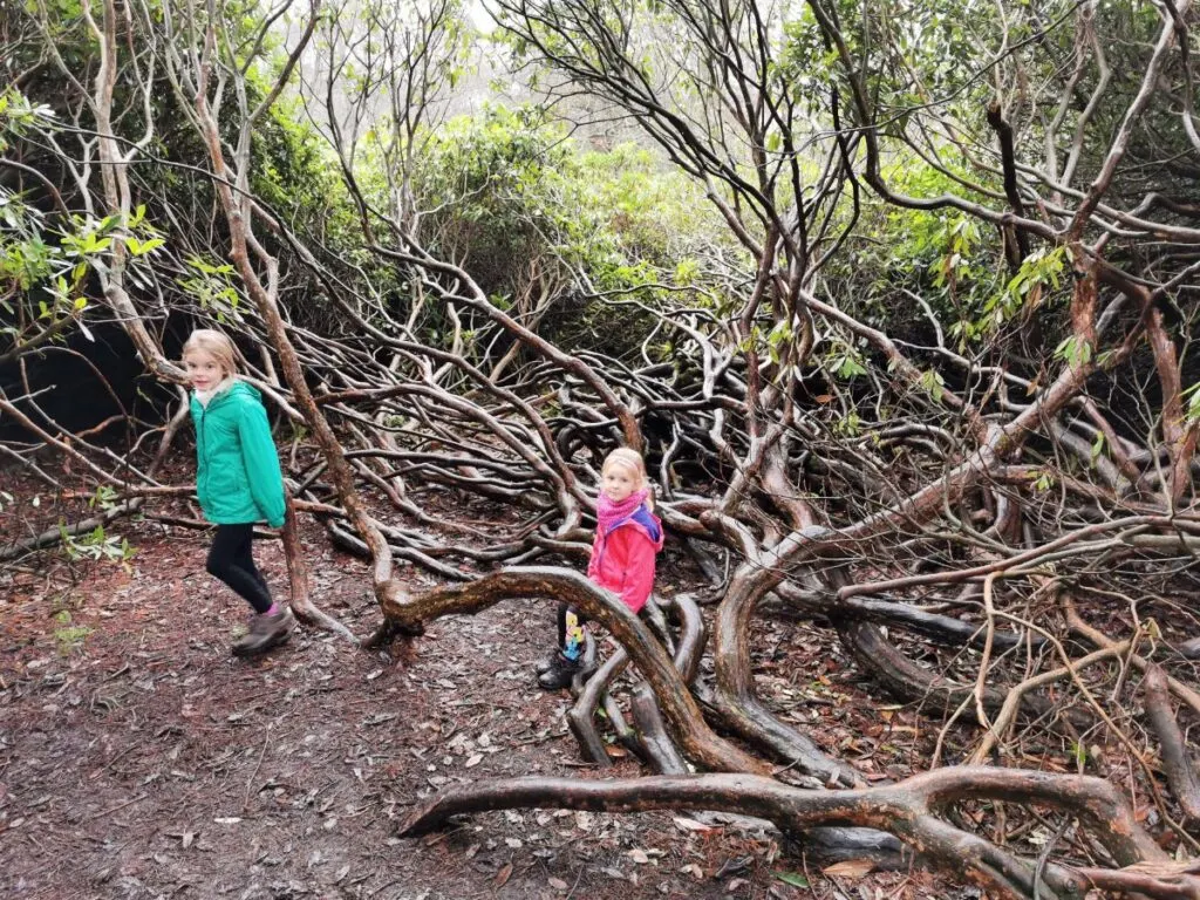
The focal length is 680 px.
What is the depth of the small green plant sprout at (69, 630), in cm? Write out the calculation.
Endpoints: (67, 610), (67, 656)
True size: about 23.1 cm
Size in the image = 656 - 610 = 46 px
Depth = focal length * true size / size in the image = 680 * 23.1 / 46 = 341.5 cm
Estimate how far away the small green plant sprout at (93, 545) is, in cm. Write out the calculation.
Endpoints: (62, 542), (129, 543)
True size: about 32.6 cm
Size in the image = sqrt((129 - 62)^2 + (543 - 542)^2) = 67 px
Depth = focal length * true size / size in the image = 680 * 32.6 / 67 = 330.9 cm
